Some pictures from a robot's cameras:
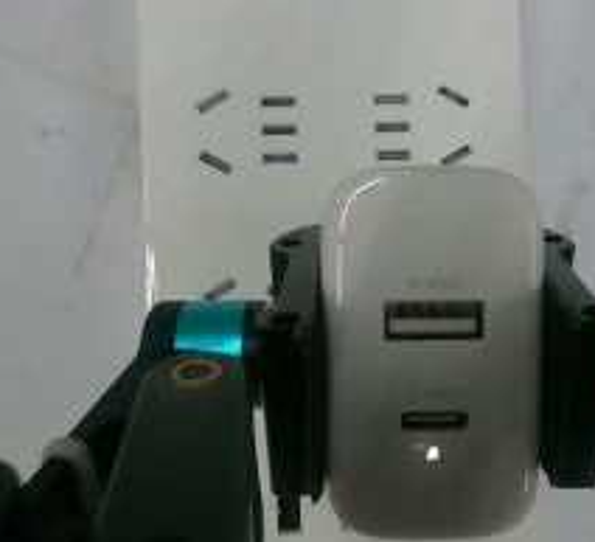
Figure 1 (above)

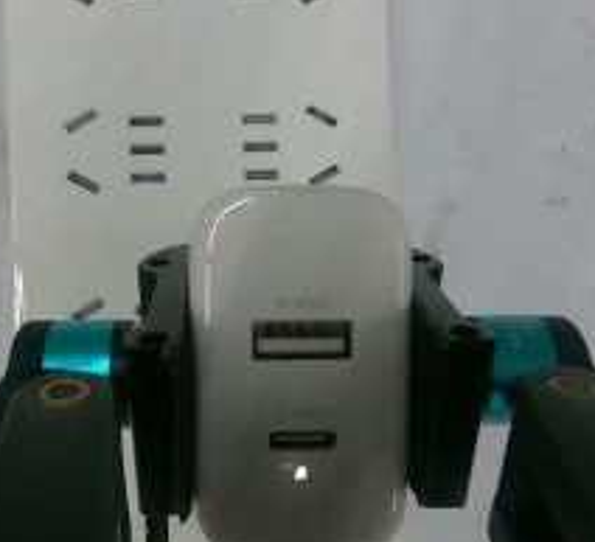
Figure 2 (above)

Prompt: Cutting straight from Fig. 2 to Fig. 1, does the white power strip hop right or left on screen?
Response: right

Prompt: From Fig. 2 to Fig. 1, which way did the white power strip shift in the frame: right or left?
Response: right

